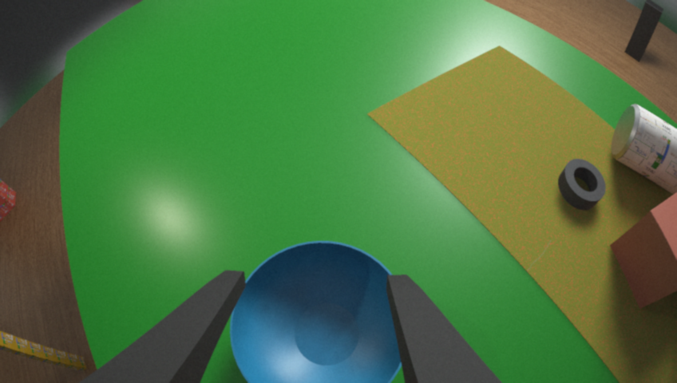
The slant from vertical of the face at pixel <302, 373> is 59°.
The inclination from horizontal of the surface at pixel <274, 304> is 39°.
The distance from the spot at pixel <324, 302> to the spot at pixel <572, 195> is 0.268 metres.
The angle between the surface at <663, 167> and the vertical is 12°.
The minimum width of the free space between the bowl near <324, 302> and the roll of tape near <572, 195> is 0.212 metres.
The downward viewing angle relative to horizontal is 57°.
